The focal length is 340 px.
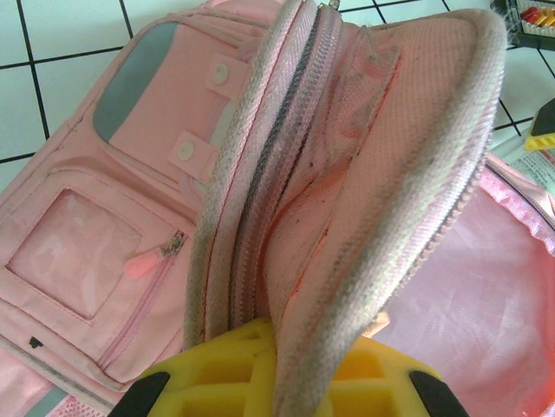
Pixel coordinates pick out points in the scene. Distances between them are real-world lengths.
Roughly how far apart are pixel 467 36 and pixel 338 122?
0.103ft

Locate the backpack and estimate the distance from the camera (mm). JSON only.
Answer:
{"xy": [131, 218], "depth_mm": 242}

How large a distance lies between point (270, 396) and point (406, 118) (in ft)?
0.176

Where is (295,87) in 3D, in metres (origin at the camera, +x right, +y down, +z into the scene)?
(0.005, -0.030, 0.083)

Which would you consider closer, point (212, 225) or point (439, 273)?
point (212, 225)

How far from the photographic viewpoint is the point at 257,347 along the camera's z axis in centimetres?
7.3

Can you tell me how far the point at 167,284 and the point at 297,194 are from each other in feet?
0.580

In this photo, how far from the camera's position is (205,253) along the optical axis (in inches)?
3.36

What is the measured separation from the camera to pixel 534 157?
40.1 centimetres

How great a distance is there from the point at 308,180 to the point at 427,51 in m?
0.037

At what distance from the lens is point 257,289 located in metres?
0.091

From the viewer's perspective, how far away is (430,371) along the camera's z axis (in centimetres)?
6.5

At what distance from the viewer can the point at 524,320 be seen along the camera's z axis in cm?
25.6

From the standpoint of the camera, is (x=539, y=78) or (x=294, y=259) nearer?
(x=294, y=259)

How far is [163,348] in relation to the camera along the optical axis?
0.225 meters

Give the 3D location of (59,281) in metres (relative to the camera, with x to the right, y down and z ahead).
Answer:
(-0.149, 0.049, 0.233)

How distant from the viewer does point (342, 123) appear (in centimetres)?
8.4

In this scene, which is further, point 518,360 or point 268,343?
point 518,360
